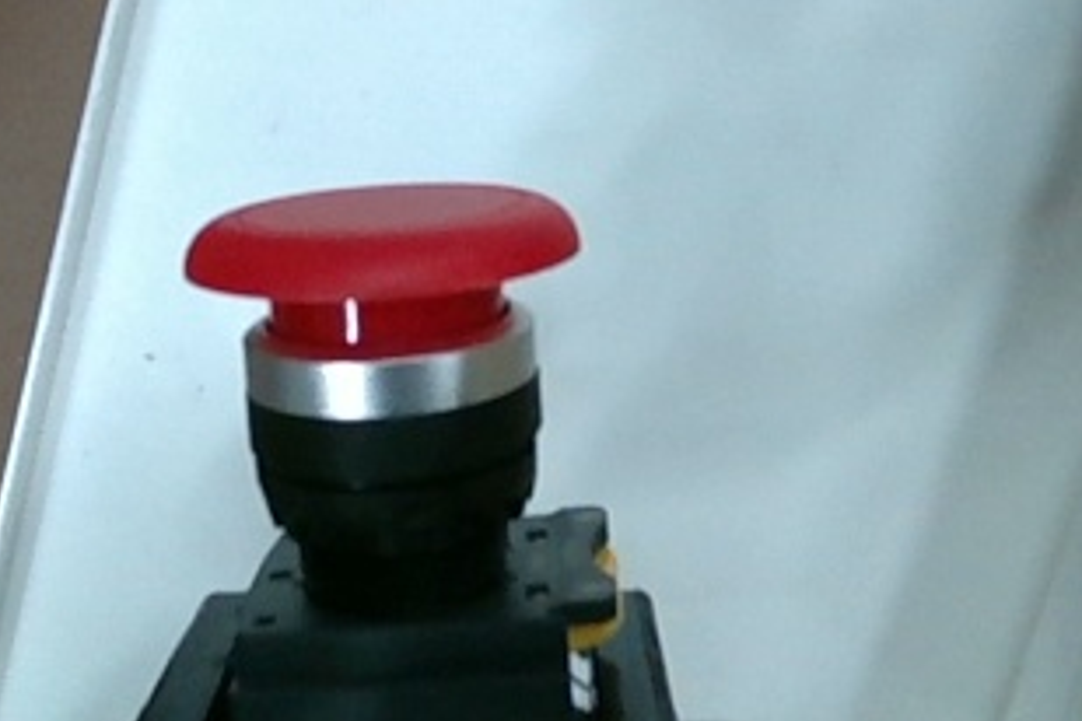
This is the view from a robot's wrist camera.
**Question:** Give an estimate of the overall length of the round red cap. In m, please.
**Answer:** Looks like 0.036 m.

